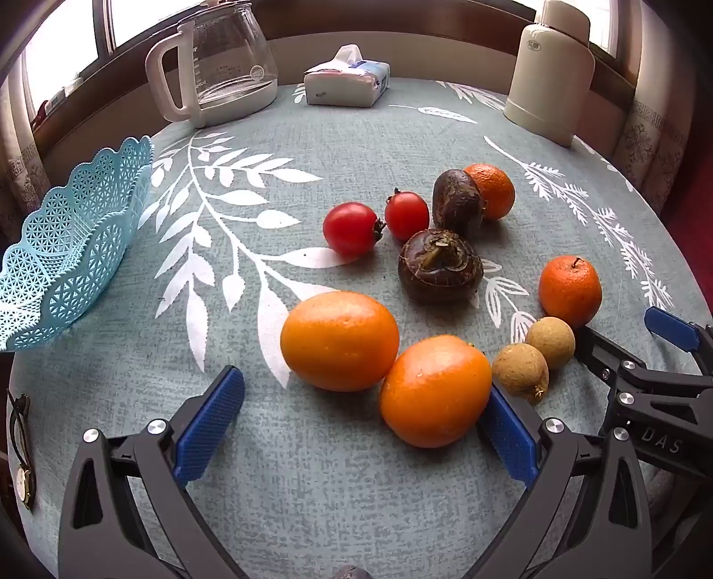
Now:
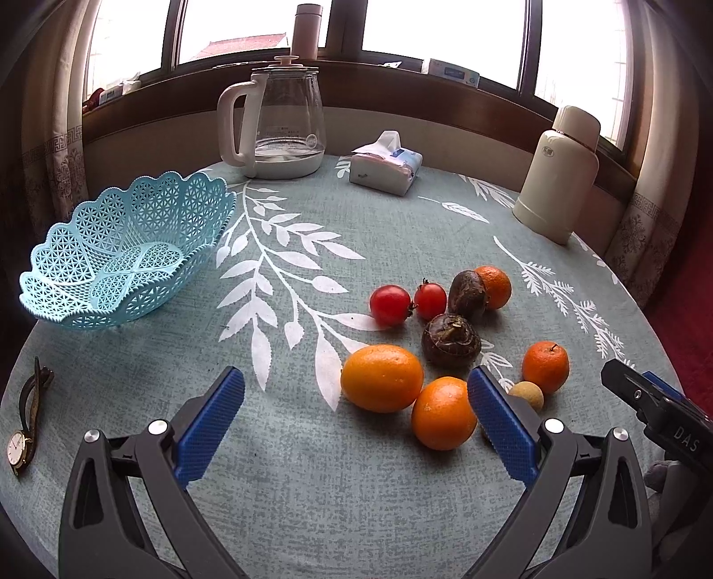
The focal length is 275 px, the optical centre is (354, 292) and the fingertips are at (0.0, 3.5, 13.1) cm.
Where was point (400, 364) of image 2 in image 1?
[351, 327]
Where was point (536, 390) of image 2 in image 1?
[565, 330]
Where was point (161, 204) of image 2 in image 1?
[101, 184]
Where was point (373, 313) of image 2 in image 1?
[330, 244]
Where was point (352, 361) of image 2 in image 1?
[288, 325]
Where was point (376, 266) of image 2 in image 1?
[336, 185]
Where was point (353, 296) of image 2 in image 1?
[307, 226]
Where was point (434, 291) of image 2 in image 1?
[409, 202]
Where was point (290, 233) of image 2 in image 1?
[235, 170]
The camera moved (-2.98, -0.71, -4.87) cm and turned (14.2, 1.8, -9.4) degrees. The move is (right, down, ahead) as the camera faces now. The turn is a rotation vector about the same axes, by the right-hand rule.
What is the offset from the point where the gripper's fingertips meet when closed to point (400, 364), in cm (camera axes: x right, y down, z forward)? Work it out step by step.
Same point in image 1: (351, 327)
Lens distortion: small
Without the rotation = (351, 327) rotated by (-14.2, -1.8, 9.4) degrees = (330, 398)
Parallax in x = 330 - 400 = -70 px
Pixels from centre = 330 - 354 = -24 px
Depth = (focal length × move right - pixels from centre × move ahead) / parallax = (275 × (-2.98) - (-24) × (-4.87)) / (-70) = (-819.5 - 116.88) / (-70) = -936.38 / (-70) = 13.4 cm
Right of the camera = (x - centre x) × depth / focal length = (400 - 354) × 13.4 / 275 = 2.2 cm
Down from the camera = (y - centre y) × depth / focal length = (364 - 292) × 13.4 / 275 = 3.5 cm
Offset = (right, down, depth) - fingertips = (2.2, 3.5, 13.4) - (0.0, 3.5, 13.1) = (2.2, 0.0, 0.3) cm
Would closing now pinch that exact spot? maybe
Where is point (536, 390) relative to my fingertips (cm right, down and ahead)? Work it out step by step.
Same point in image 1: (565, 330)
Lens distortion: too large to triangulate
Depth ≈ 14.1 cm
Right of the camera ≈ 11.8 cm
Down from the camera ≈ 6.4 cm
Offset = (right, down, depth) - fingertips = (11.8, 6.4, 14.1) - (0.0, 3.5, 13.1) = (11.8, 2.9, 1.0) cm
Would closing now pinch that exact spot? no
